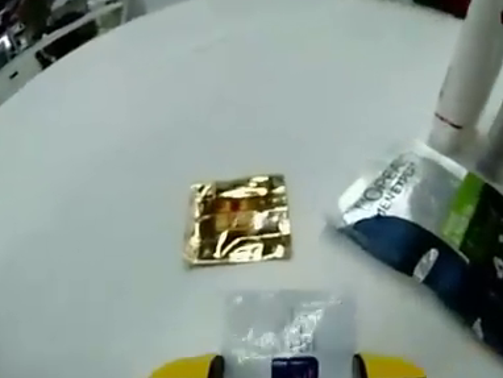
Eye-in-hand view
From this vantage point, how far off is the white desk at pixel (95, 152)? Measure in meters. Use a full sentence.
The distance between the lens and the white desk is 0.222m.

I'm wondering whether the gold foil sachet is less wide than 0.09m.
Yes.

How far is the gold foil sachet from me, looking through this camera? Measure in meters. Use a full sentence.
The distance from the camera to the gold foil sachet comes out to 0.171m.

